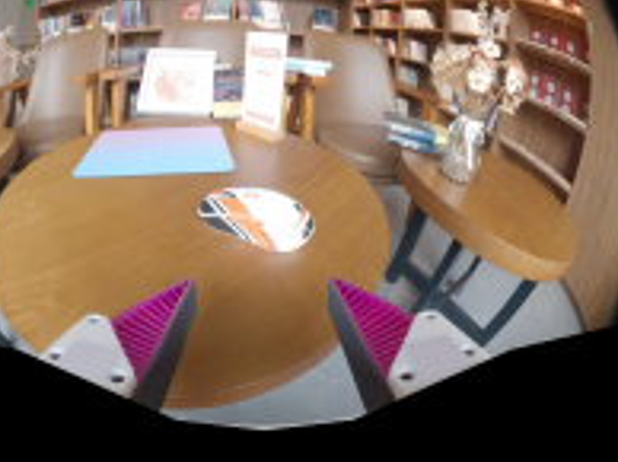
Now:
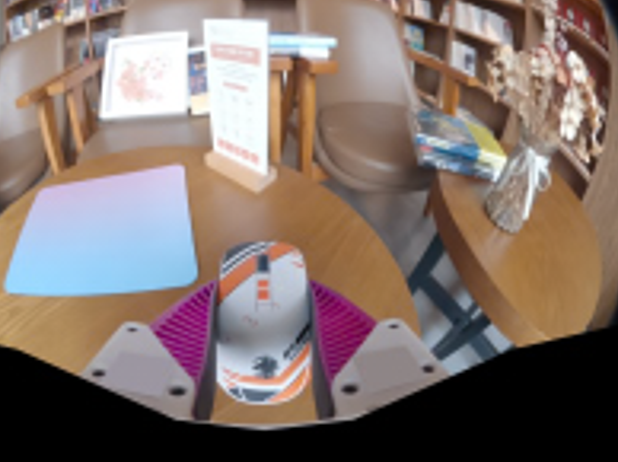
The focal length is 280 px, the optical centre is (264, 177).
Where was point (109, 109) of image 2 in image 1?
[145, 104]
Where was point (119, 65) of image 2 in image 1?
[156, 71]
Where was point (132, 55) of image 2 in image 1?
[167, 64]
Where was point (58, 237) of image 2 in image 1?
[125, 152]
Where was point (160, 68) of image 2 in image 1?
[191, 78]
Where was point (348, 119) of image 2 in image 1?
[339, 130]
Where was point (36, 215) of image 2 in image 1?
[101, 142]
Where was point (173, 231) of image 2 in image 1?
[216, 151]
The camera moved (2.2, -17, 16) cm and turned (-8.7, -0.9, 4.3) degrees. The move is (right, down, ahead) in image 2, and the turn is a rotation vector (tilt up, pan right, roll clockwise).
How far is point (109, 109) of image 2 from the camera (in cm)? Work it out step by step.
In image 1: (145, 104)
Lens distortion: too large to triangulate
Depth by eye ≈ 76.7 cm
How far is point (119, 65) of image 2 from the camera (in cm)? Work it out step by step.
In image 1: (156, 71)
Lens distortion: too large to triangulate
Depth by eye ≈ 77.8 cm
